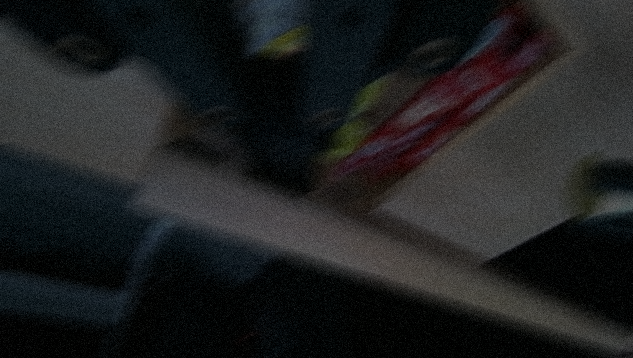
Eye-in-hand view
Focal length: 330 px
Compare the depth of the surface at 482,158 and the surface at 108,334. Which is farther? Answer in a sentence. The surface at 108,334 is deeper.
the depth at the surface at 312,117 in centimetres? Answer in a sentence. I'd estimate 7.3 centimeters.
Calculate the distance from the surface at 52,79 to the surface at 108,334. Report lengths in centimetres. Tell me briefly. Roughly 153.4 centimeters.
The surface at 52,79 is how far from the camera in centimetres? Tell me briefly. 30.6 centimeters, roughly.
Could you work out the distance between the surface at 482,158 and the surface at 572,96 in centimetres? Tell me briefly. Approximately 11.3 centimeters.
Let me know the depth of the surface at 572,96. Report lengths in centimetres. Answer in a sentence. The camera is 35.6 centimeters from the surface at 572,96.
